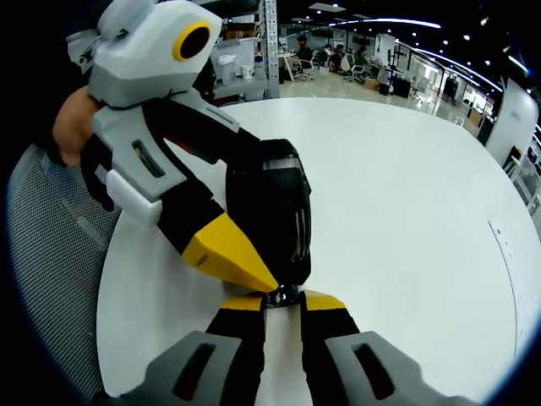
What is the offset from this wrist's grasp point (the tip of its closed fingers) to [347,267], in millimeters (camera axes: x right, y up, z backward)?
(55, 12, -10)

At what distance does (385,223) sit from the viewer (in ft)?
0.52

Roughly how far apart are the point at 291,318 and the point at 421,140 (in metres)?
0.42

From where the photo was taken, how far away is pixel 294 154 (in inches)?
3.80

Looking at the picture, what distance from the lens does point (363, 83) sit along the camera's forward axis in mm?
3208

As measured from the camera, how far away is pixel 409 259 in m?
0.13

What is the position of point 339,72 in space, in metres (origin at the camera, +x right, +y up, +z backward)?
(1.678, 3.609, -3.567)

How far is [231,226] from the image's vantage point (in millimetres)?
77

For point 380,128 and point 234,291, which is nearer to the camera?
point 234,291

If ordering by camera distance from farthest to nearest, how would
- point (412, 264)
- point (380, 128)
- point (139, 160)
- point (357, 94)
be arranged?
point (357, 94) → point (380, 128) → point (412, 264) → point (139, 160)

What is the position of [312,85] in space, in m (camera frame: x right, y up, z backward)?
(0.748, 2.556, -3.059)

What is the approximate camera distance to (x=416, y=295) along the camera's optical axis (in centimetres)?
10.9

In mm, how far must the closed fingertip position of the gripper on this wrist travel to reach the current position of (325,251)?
49

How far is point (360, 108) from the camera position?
36.1 centimetres

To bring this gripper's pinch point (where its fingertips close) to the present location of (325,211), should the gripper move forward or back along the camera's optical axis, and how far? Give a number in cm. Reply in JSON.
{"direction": "forward", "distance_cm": 4.7}

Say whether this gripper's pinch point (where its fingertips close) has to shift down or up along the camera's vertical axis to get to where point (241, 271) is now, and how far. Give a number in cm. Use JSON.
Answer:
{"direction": "up", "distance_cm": 3.4}

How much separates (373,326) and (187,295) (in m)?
0.15

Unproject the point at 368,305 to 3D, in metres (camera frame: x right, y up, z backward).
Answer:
(0.072, -0.077, -0.112)

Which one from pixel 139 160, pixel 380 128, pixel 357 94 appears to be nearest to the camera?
pixel 139 160

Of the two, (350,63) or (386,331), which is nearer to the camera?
(386,331)

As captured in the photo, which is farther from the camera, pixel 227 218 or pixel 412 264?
pixel 412 264

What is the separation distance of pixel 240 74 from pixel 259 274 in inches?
44.31

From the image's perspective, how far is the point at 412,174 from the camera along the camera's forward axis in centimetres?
20.6

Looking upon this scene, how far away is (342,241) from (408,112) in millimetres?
557

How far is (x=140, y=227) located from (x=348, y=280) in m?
0.23

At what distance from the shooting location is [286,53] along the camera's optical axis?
263.6cm

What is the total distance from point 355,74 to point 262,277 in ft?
16.37
